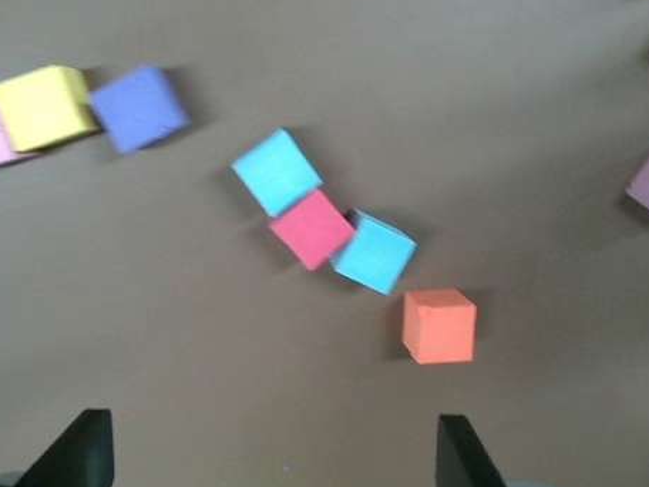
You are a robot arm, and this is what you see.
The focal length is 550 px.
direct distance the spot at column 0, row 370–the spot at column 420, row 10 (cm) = 58.4
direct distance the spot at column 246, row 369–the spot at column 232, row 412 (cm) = 5.5
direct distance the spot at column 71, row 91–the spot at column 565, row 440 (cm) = 68.8
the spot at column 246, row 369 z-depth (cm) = 62.3
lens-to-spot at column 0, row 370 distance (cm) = 58.8
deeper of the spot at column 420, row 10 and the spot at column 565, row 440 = spot at column 565, row 440
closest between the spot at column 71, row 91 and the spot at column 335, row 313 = spot at column 71, row 91
